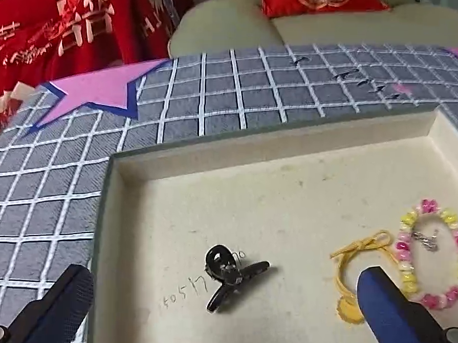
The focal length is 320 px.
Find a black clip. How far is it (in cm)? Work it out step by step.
Position in the image: (221, 264)
Endpoints: (209, 250), (239, 288)
Size in pixels = √((239 - 209)² + (288 - 250)²) = 48 px
Real size ≈ 2.8 cm
Distance from the camera = focal length · real size / size in pixels = 320 · 2.8 / 48 = 18.7 cm
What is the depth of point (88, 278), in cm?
9.9
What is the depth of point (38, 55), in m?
0.778
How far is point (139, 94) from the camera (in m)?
0.357
